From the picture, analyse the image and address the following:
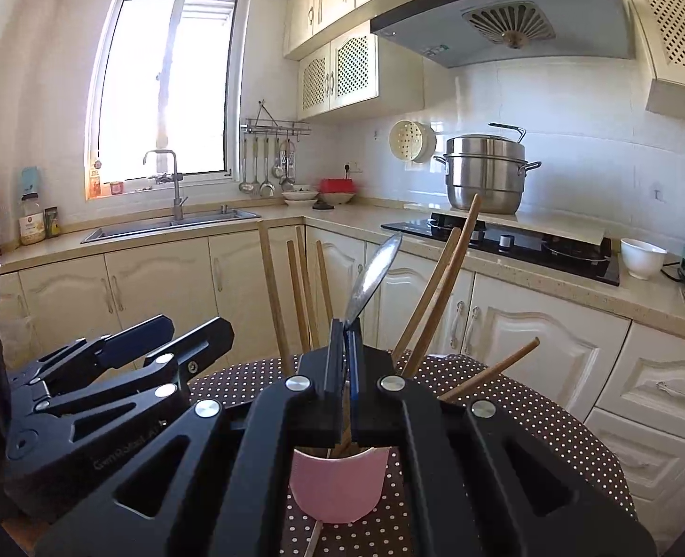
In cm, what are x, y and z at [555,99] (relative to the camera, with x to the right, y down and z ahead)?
(82.3, -66.4, 72.3)

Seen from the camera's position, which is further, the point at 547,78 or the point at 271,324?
the point at 271,324

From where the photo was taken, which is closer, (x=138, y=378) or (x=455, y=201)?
(x=138, y=378)

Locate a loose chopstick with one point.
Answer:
(312, 547)

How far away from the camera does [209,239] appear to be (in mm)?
1022

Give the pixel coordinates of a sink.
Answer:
(169, 224)

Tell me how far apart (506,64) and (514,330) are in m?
1.084

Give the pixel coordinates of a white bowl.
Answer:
(641,258)

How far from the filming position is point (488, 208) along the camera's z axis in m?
0.801

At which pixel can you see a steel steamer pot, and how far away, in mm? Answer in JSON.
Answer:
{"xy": [486, 175], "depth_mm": 766}

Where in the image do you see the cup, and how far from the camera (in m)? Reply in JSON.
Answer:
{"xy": [338, 486], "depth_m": 0.156}

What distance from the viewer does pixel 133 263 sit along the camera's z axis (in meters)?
0.859

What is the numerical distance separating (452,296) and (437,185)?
31.82 inches

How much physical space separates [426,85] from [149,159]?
1.567 m

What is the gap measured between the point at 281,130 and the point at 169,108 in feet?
2.377

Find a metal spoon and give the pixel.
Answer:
(373, 276)

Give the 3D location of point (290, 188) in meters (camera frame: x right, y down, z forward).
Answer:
(-0.317, -0.546, 1.694)

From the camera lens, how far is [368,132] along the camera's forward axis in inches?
63.25

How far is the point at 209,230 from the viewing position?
101.6 centimetres

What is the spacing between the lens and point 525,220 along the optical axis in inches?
27.89

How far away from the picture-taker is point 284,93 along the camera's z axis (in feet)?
5.016

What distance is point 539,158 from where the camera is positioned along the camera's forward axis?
0.870 metres

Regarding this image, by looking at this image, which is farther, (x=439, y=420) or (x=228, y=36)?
(x=228, y=36)
